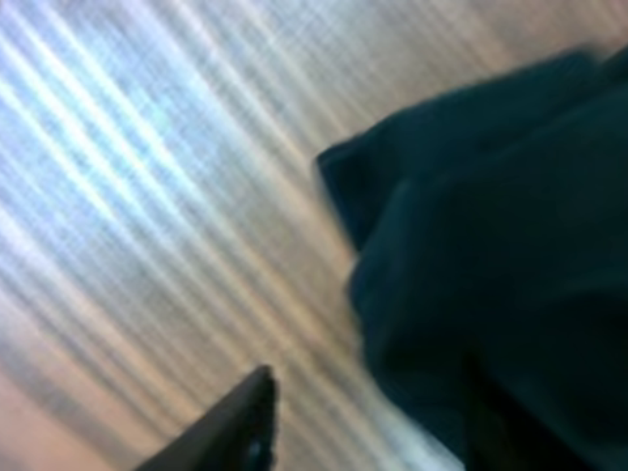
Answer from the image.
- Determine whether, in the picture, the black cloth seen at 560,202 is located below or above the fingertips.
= above
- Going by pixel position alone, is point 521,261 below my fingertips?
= no
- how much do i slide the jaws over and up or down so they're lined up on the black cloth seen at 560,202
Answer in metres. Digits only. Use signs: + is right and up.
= [0.040, 0.040]
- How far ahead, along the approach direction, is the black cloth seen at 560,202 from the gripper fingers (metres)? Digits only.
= 0.012
